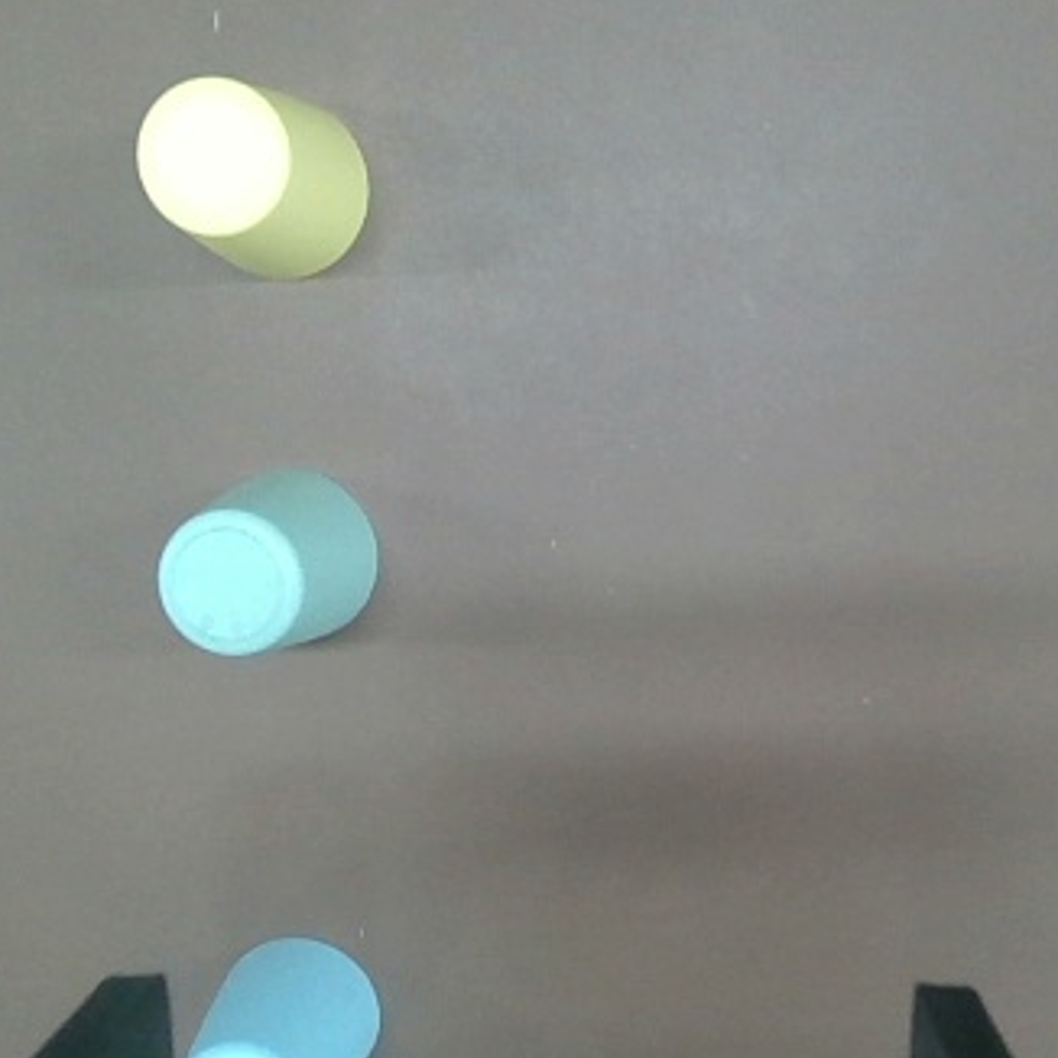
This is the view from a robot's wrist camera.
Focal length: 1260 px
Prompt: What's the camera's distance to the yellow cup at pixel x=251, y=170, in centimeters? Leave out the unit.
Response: 45.3

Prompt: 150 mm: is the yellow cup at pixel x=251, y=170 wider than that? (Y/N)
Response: N

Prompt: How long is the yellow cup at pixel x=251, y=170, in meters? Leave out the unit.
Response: 0.096

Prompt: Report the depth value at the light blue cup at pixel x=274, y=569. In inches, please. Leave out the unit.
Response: 18.6

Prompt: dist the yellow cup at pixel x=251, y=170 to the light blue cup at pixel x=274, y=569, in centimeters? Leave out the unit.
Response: 14.6

